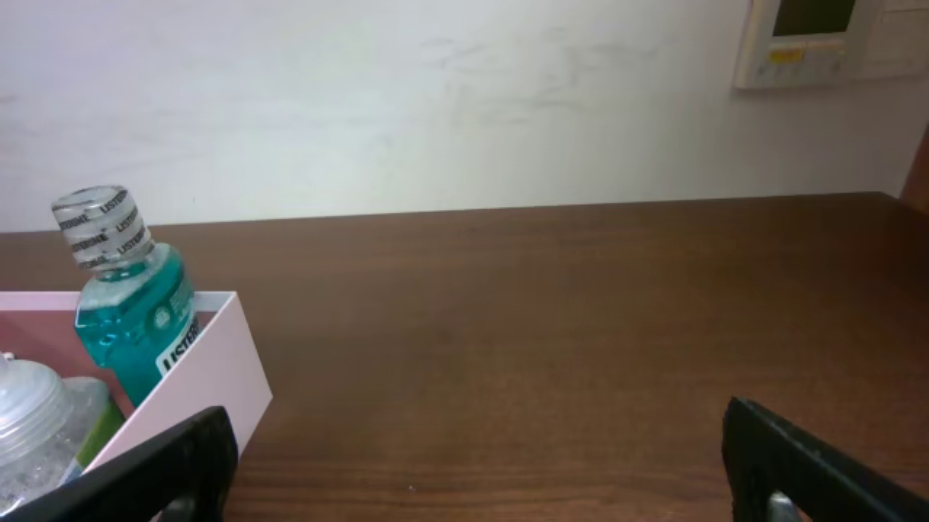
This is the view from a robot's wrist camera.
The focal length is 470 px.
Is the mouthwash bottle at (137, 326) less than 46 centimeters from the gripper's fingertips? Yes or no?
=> yes
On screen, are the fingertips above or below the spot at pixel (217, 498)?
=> above
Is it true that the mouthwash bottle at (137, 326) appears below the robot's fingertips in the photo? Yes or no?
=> no
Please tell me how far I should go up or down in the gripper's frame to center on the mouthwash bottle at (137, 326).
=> down by 5.1 centimeters
